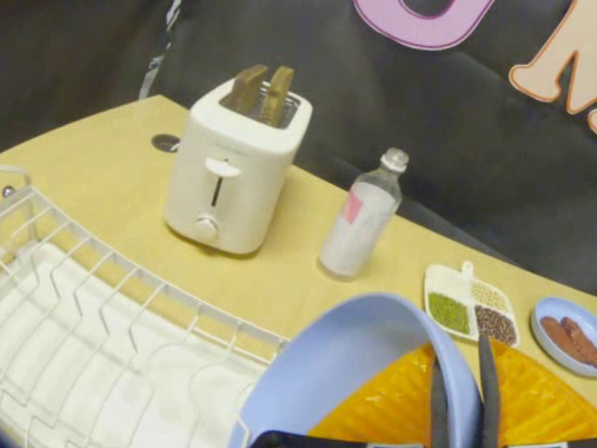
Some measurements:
* **camera range to the point at (x=591, y=337):** 49.8 centimetres
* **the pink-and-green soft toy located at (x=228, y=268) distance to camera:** not in this picture
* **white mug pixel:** not visible
* **estimated depth of the pale blue plate located at (x=342, y=363):** 22.5 centimetres
